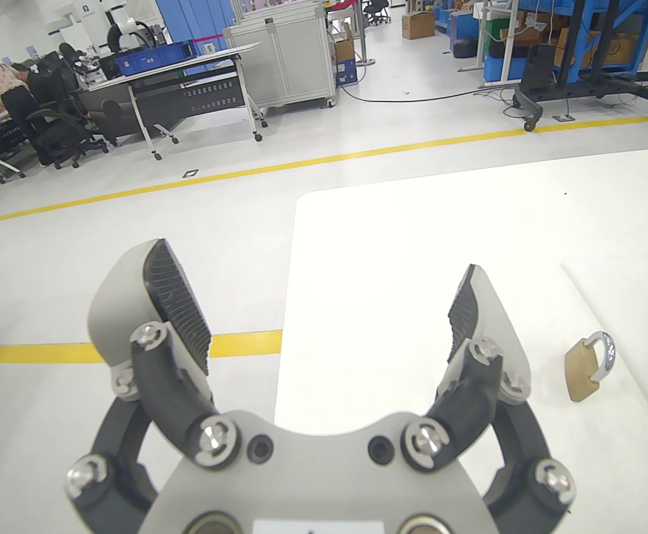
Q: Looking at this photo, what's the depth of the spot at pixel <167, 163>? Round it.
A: 2.7m
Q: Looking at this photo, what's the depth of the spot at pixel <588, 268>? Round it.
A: 0.3m
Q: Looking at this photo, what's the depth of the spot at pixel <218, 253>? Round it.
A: 1.6m
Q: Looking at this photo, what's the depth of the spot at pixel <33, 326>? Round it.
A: 1.5m
